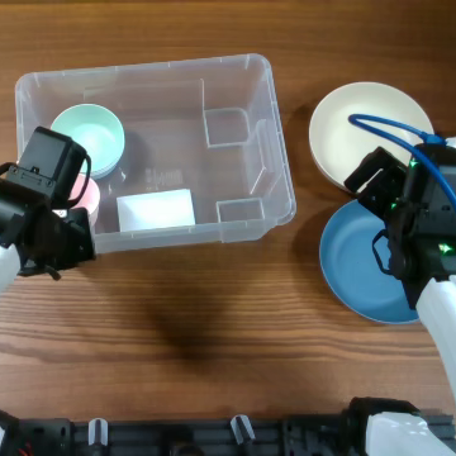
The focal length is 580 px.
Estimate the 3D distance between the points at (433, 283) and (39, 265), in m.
0.417
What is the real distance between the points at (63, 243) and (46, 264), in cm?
3.9
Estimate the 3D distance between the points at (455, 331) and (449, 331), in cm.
1.0
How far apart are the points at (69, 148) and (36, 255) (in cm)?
11.6
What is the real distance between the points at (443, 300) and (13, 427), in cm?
50.4
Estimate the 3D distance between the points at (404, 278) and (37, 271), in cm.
40.6
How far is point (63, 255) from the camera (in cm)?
66.6
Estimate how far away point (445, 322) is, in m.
0.528
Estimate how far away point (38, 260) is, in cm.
63.4
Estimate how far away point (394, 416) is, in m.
0.671
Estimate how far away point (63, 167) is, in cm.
58.6
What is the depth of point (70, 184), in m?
0.599
